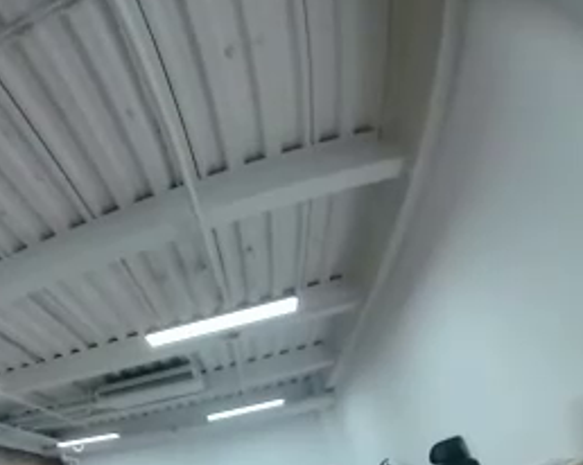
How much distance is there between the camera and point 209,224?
2269 mm

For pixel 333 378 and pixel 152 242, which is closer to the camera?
pixel 152 242

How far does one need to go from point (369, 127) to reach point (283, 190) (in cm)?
85.2

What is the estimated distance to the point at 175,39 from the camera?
1.762 metres

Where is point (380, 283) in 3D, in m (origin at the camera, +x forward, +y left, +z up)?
(3.412, -0.829, -0.435)

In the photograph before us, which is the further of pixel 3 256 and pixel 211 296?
pixel 211 296

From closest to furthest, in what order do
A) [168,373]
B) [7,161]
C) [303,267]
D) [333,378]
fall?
[7,161] < [303,267] < [168,373] < [333,378]

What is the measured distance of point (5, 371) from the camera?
9.946ft

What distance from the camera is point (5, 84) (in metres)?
1.417

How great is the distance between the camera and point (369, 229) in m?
3.353

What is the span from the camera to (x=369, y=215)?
129.61 inches

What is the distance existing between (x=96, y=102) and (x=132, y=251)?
0.975m

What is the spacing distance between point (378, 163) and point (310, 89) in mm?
617

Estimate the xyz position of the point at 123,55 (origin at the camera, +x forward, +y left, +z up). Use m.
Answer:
(1.665, 0.754, 0.971)

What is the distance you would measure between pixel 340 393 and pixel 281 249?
3.109 m

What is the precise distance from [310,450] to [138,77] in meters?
5.252

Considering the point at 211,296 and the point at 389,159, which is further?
the point at 211,296

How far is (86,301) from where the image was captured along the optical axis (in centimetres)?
278.2

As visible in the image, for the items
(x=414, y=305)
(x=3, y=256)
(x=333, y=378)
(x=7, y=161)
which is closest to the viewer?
(x=7, y=161)

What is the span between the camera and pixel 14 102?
4.898ft

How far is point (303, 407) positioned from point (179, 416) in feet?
6.520

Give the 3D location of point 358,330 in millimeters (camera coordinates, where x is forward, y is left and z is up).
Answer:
(4089, -799, -1068)

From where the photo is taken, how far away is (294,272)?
366.3cm
